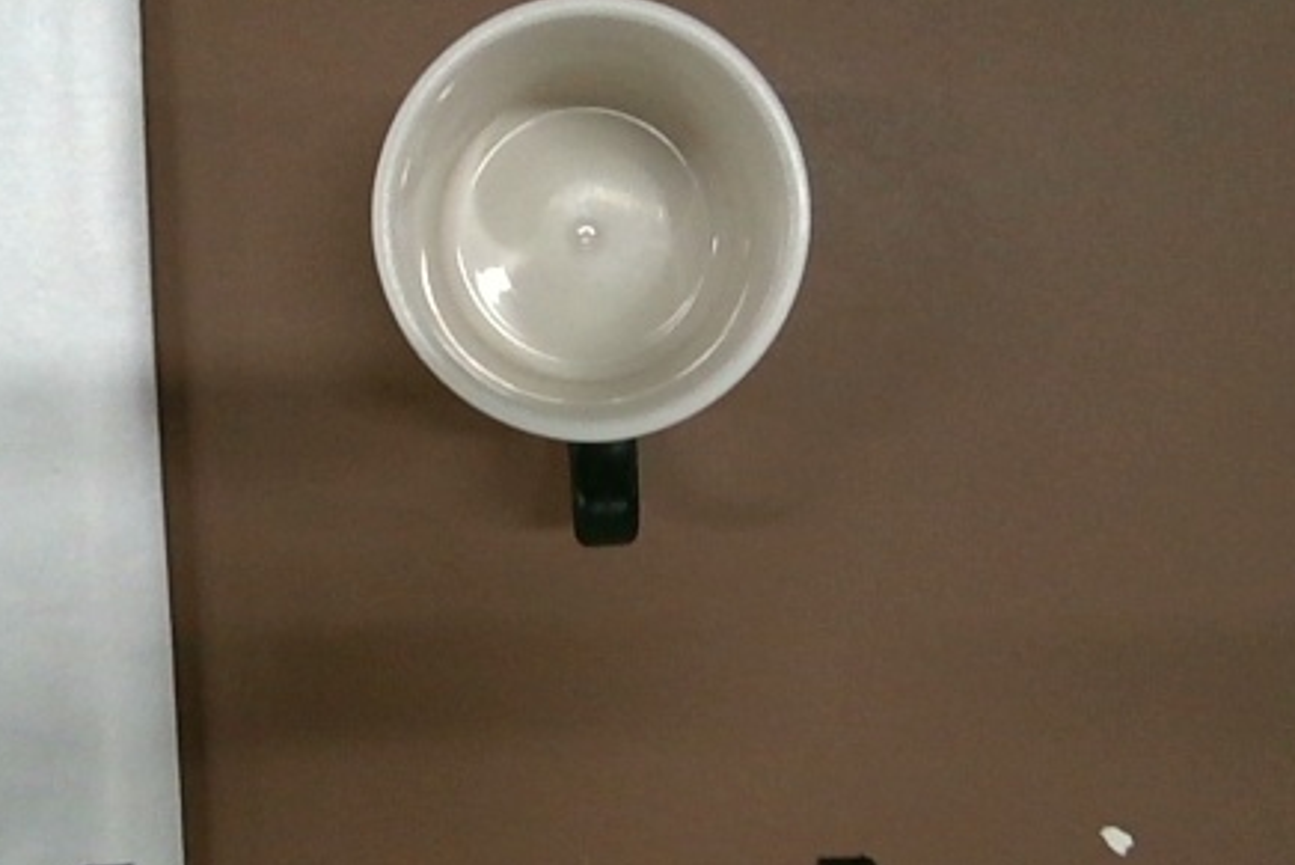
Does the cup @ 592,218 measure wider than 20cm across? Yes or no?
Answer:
no
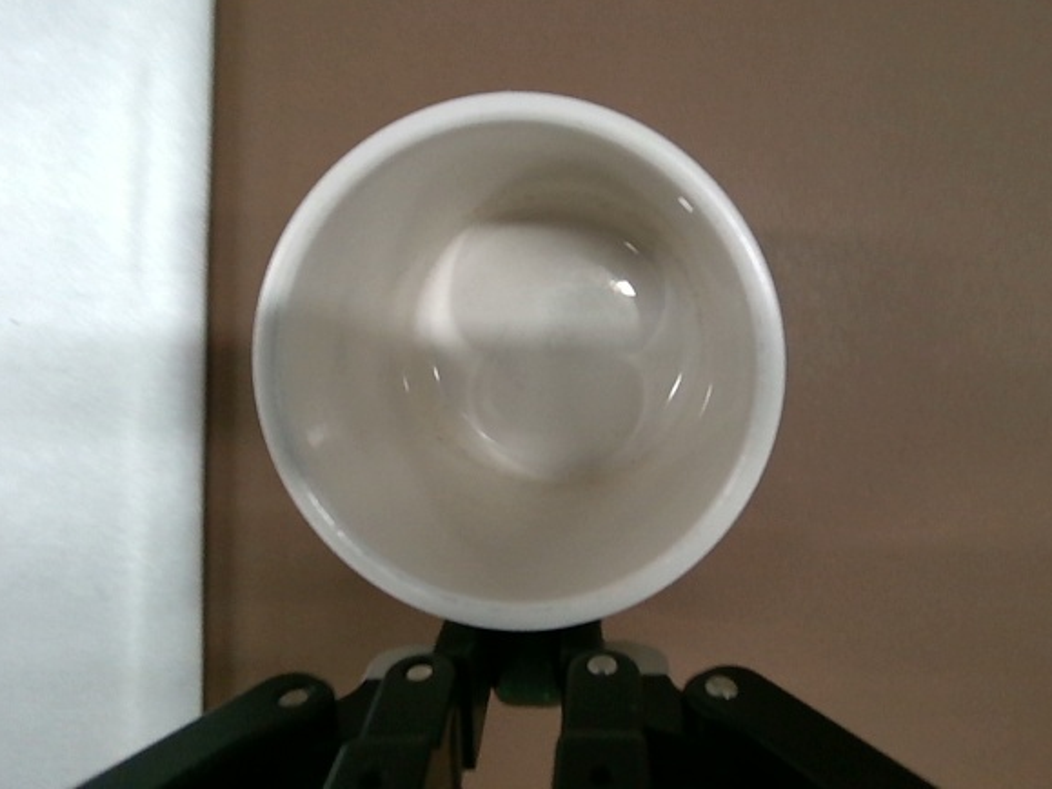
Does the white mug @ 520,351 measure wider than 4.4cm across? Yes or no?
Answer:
yes
